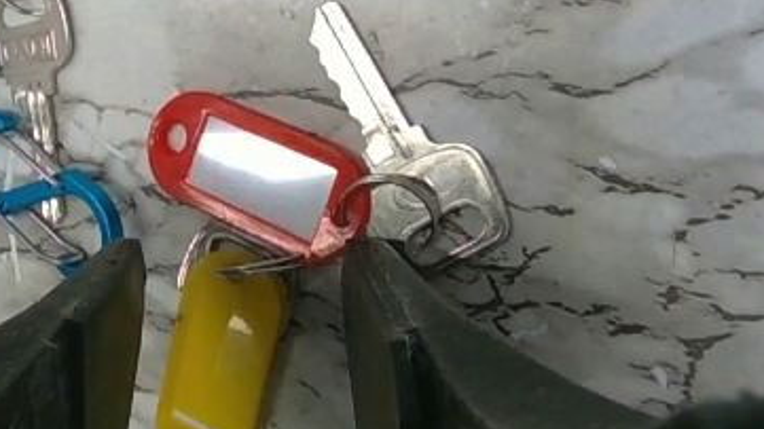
As a diptych made by cutting this image in two, which panel omits the yellow key tag at pixel (231, 318), left or right?
=> right
If the silver key at pixel (462, 180) and the red key tag at pixel (257, 172) were packed in a box in reverse order from how the photo shows them, which side would the red key tag at pixel (257, 172) be on, right or left?
=> right
Moving a pointer leftward across the image, is the silver key at pixel (462, 180) reached after the red key tag at pixel (257, 172)?
=> no
If detections are sorted by top-left-origin y in descending order, which comes first, the yellow key tag at pixel (231, 318) or the silver key at pixel (462, 180)?
=> the yellow key tag
